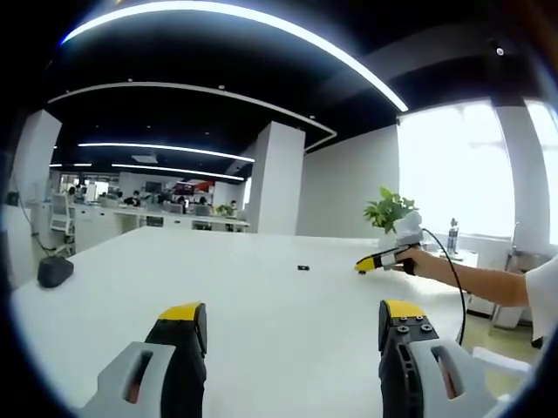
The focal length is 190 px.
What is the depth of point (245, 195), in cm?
525.4
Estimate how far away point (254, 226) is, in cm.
313.3
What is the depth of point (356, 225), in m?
2.850
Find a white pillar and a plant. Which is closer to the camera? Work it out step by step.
White pillar: pixel (280, 144), depth ~ 300.6 cm
Plant: pixel (390, 209), depth ~ 96.7 cm
Comparison: 96.7 < 300.6
Closer to the camera: plant
